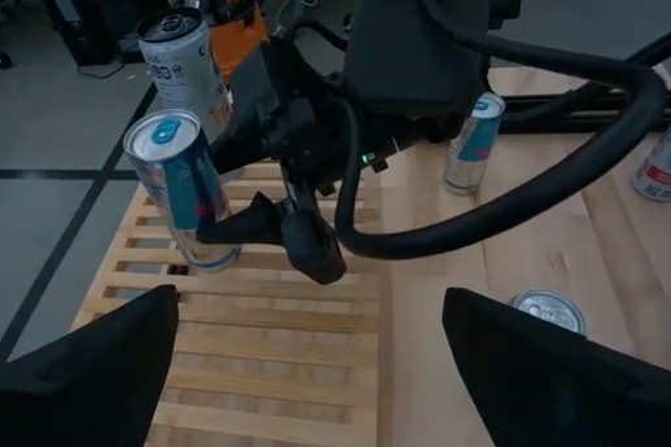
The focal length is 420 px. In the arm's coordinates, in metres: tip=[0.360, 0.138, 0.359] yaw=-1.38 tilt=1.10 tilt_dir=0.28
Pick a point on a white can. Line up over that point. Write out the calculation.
White can: at (184, 58)
Spot straight below the gripper: below the image
Offset right in the image ≈ -0.096 m
Offset up in the image ≈ 0.259 m
Image right, in the arm's axes = (cos(yaw), sin(yaw)) = (cos(-1.38), sin(-1.38)) = (0.190, -0.982)
Image up, in the arm's axes = (-sin(yaw), cos(yaw)) = (0.982, 0.190)
Move = offset right · image right + offset up · image up = -0.096 · (0.190, -0.982) + 0.259 · (0.982, 0.190) = (0.236, 0.143) m
New position = tip + move = (0.360, 0.138) + (0.236, 0.143) = (0.596, 0.281) m
Distance to move = √(0.236² + 0.143²) = 0.276 m
Lined up before the move (within 0.02 m)? 0.276 ≥ 0.02, so no
